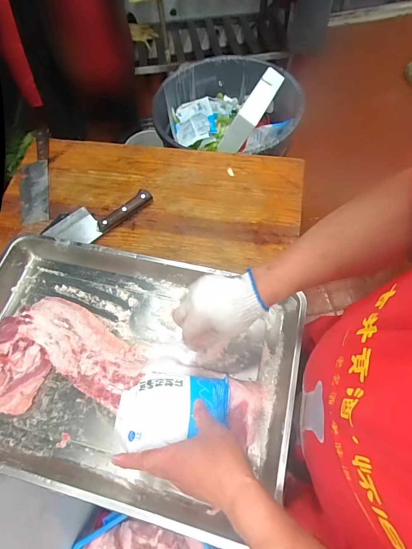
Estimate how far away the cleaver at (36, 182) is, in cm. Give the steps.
Edges: (34, 131), (34, 223)
Actual span ≈ 26.0 cm
Span in the image = 223 - 131 = 92 px
Focal length ≈ 320 px
Depth = focal length · actual span / span in the image = 320 · 26.0 / 92 = 90.4 cm
